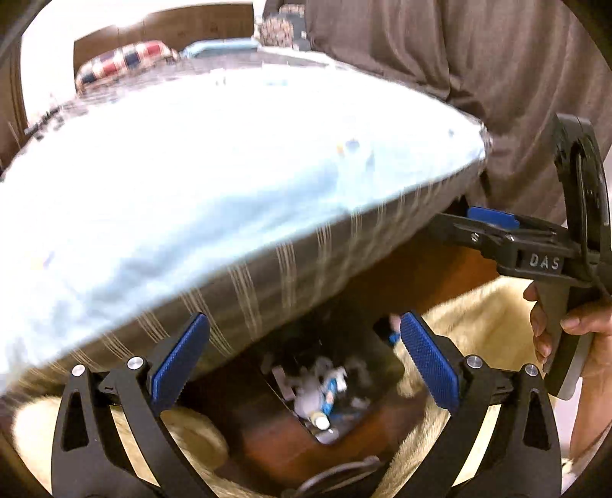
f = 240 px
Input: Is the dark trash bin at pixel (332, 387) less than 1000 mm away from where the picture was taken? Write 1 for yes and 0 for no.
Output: 1
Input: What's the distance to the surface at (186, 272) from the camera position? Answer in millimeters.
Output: Approximately 146 mm.
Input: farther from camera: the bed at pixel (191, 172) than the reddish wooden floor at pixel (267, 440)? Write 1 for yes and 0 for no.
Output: 0
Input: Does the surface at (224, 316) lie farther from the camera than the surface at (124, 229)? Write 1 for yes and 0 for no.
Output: 1
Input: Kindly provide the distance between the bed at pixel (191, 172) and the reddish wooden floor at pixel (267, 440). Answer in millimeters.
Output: Estimated: 527 mm.
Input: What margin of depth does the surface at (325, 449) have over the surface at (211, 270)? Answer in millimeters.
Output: Depth difference is 221 mm.
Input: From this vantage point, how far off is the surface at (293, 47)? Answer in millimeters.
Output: The depth is 1244 mm.
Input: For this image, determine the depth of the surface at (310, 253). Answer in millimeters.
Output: That's 208 mm.
